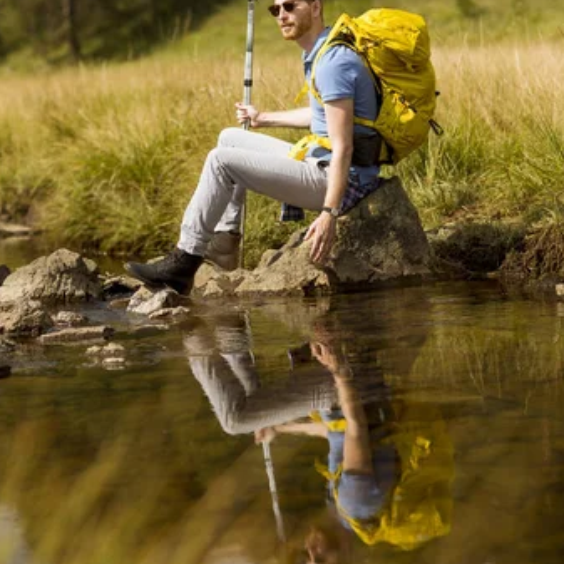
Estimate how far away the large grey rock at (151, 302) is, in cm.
671.5
